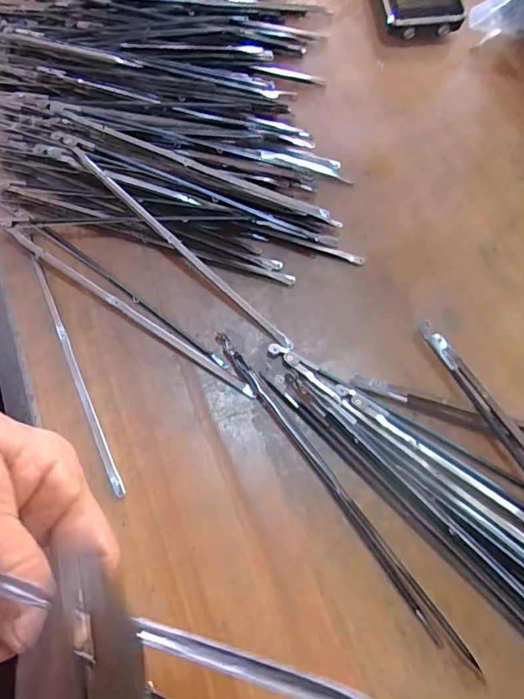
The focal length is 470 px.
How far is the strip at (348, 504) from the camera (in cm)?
22.6
